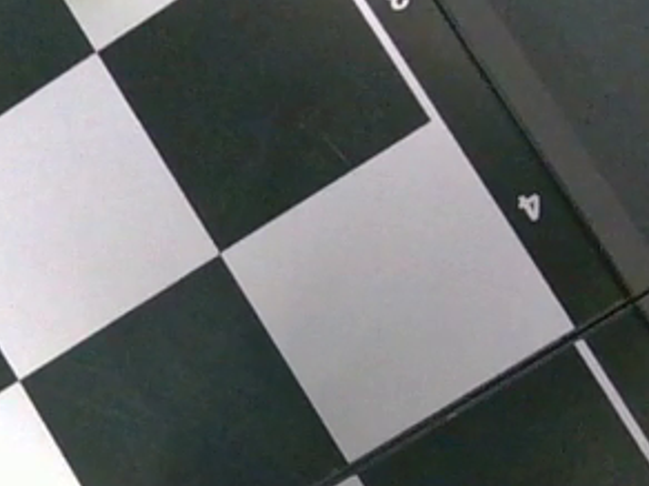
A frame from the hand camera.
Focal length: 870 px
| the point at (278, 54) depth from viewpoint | 11.5 cm. |
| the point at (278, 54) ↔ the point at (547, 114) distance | 3.5 cm. |
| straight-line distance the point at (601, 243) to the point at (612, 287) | 0.6 cm. |
